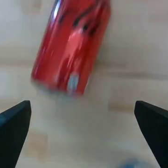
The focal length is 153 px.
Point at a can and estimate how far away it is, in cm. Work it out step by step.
Position in the image: (72, 46)
Endpoints: (44, 33), (97, 51)
Apparent span = sqrt((97 - 44)**2 + (51 - 33)**2) = 56 px
True span ~ 6.0 cm
Distance = focal length * true span / apparent span = 153 * 6.0 / 56 = 16.4 cm
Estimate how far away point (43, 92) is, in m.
0.229
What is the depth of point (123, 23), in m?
0.196
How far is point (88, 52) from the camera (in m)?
0.156
